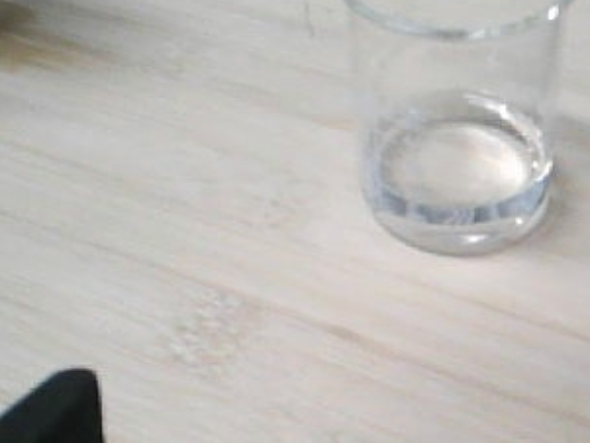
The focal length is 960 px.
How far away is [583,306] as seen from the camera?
0.19 m

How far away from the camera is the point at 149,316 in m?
0.20

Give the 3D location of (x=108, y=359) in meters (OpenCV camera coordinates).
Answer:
(-0.036, 0.027, 0.198)

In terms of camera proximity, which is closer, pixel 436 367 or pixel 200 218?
pixel 436 367

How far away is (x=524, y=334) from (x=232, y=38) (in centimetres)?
13.2

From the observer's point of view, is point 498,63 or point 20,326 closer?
point 498,63

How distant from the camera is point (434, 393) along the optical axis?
183 mm

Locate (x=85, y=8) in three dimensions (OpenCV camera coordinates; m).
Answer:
(-0.062, -0.064, 0.295)

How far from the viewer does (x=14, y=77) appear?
27.2cm

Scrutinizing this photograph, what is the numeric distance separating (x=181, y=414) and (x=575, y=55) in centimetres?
14.7

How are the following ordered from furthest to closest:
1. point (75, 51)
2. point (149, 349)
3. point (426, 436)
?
point (75, 51), point (149, 349), point (426, 436)

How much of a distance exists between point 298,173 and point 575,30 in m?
0.10

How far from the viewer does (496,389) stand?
18.2cm

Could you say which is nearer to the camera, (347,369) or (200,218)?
(347,369)

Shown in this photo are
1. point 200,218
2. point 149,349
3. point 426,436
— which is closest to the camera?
point 426,436

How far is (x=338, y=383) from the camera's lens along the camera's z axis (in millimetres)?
187

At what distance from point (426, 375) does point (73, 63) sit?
0.472 feet

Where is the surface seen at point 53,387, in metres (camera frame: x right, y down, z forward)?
(-0.026, 0.018, 0.109)

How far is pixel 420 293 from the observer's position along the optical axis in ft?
0.66

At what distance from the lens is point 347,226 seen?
219mm

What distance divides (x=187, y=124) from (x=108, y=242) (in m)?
0.04

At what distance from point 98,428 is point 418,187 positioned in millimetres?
116

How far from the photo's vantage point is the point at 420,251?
0.21 m
